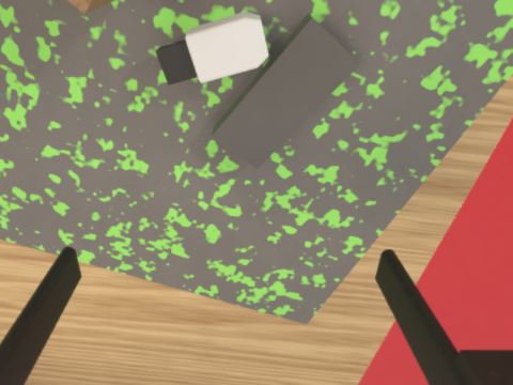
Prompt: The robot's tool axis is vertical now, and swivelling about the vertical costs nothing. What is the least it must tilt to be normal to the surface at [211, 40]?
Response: 0 degrees

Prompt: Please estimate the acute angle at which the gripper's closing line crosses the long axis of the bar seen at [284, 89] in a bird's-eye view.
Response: 52 degrees

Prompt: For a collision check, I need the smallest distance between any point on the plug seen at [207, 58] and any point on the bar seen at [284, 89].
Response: 5 millimetres

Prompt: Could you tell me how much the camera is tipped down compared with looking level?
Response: 56 degrees

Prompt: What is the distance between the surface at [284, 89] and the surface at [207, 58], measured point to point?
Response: 40 millimetres

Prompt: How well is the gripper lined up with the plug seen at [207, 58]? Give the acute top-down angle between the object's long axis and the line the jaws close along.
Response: 16 degrees

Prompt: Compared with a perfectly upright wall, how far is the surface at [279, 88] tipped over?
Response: 90 degrees

